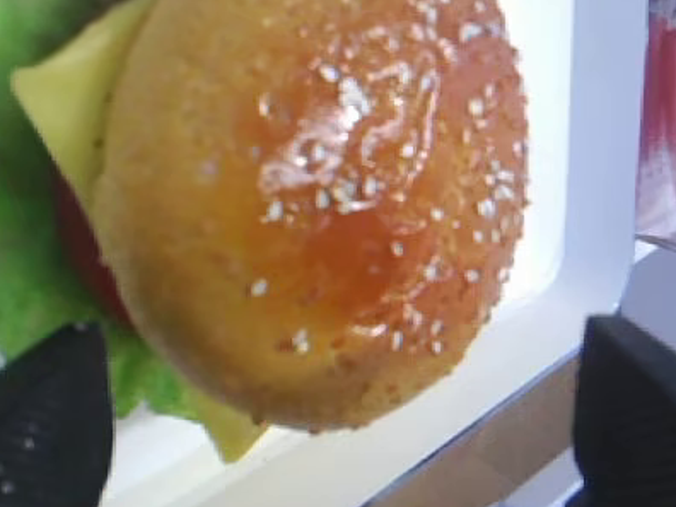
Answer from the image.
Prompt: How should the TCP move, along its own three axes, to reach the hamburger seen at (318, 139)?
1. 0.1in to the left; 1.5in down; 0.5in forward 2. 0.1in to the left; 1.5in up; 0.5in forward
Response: 2

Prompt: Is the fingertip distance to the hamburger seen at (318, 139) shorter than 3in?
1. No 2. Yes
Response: 2

